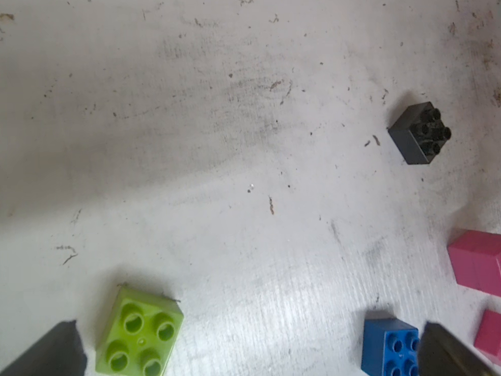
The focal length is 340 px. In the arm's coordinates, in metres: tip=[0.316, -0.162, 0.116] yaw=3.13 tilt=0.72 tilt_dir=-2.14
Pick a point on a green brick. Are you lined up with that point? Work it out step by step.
Green brick: pixel (141, 334)
Spot straight below the gripper: (171, 269)
Gap right in the picture ~ -0.017 m
Gap up in the picture ~ -0.024 m
Picture right, in the arm's axes = (cos(yaw), sin(yaw)) = (cos(3.13), sin(3.13)) = (-1.000, 0.012)
Picture up, in the arm's axes = (-sin(yaw), cos(yaw)) = (-0.012, -1.000)
Move = gap right * picture right + gap up * picture up = -0.017 * (-1.000, 0.012) + (-0.024) * (-0.012, -1.000) = (0.017, 0.024) m
New position = tip + move = (0.316, -0.162) + (0.017, 0.024) = (0.333, -0.138) m
Distance to move = sqrt(0.017**2 + 0.024**2) = 0.029 m
Lined up (within 0.02 m)? 0.029 >= 0.02, so no
